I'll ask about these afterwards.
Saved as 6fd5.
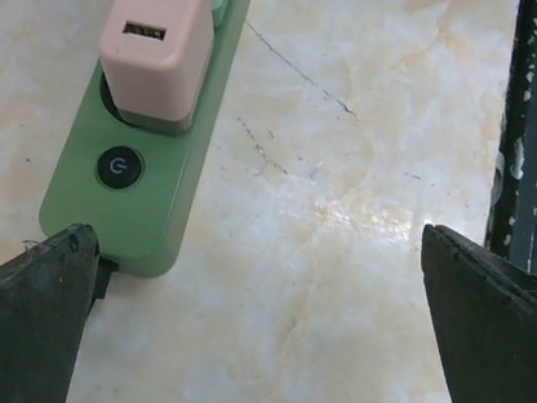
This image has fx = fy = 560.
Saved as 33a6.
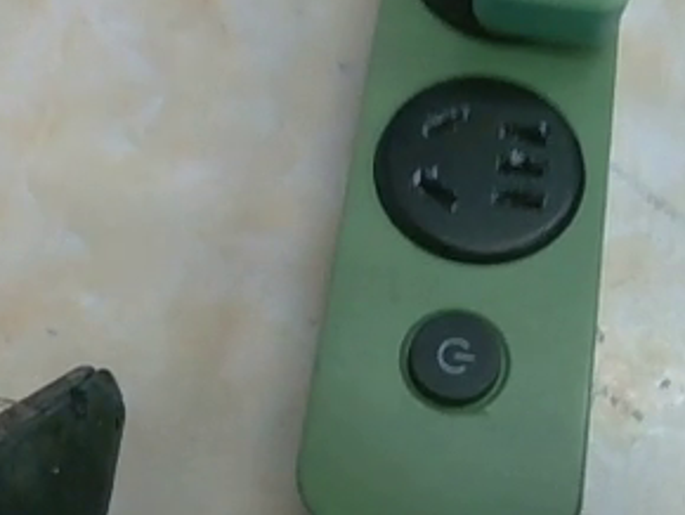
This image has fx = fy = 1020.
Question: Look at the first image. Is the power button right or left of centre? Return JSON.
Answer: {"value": "left"}

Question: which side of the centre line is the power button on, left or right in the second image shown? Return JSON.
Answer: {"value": "right"}

